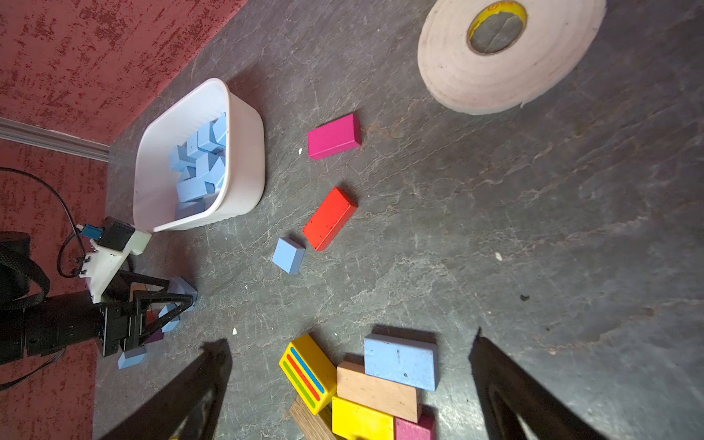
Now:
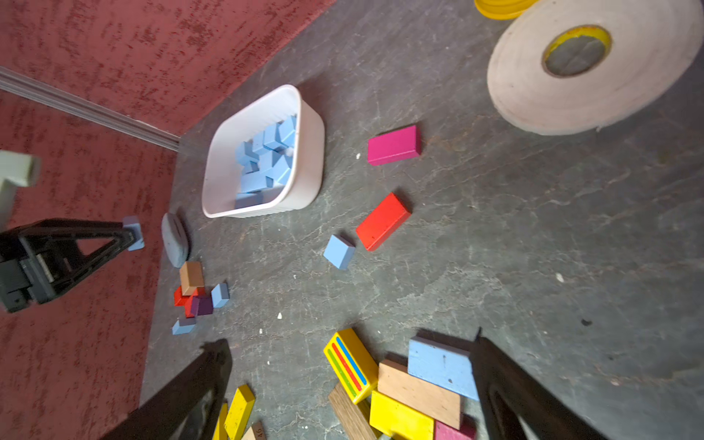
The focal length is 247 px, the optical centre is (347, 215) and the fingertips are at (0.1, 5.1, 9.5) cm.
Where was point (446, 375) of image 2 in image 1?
[401, 369]
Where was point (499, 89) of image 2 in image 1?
[429, 70]
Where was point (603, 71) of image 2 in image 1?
[522, 46]
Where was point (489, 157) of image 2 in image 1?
[426, 141]
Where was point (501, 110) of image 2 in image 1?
[433, 92]
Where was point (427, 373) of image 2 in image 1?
[383, 370]
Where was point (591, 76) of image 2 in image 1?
[512, 52]
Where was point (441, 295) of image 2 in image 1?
[392, 288]
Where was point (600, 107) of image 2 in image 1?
[522, 83]
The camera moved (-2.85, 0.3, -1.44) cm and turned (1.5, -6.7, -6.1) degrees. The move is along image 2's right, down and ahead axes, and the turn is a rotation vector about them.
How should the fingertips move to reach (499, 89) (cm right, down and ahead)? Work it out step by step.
In image 1: (429, 70)
Lens distortion: small
Without the rotation = (429, 70) rotated by (-1.5, 6.7, 6.1) degrees = (476, 83)
Shift in x = 476 - 499 = -23 px
Pixels from centre = 476 - 347 = 129 px
Depth = (focal length × move right - pixels from centre × move ahead) / shift = (247 × (-2.85) - 129 × (-1.44)) / (-23) = (-703.95 - (-185.76)) / (-23) = -518.19 / (-23) = 22.5 cm
Right of the camera ≈ 13.9 cm
Down from the camera ≈ -10.7 cm
Offset = (right, down, depth) - fingertips = (13.9, -10.7, 22.5) - (0.1, 5.1, 9.5) = (13.8, -15.8, 13.0) cm
Between the fingers? no
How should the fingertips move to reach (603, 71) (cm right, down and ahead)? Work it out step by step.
In image 1: (522, 46)
Lens distortion: small, but non-square pixels can throw off triangulation
Depth ≈ 18.5 cm
Right of the camera ≈ 19.2 cm
Down from the camera ≈ -10.1 cm
Offset = (right, down, depth) - fingertips = (19.2, -10.1, 18.5) - (0.1, 5.1, 9.5) = (19.1, -15.2, 9.0) cm
Between the fingers? no
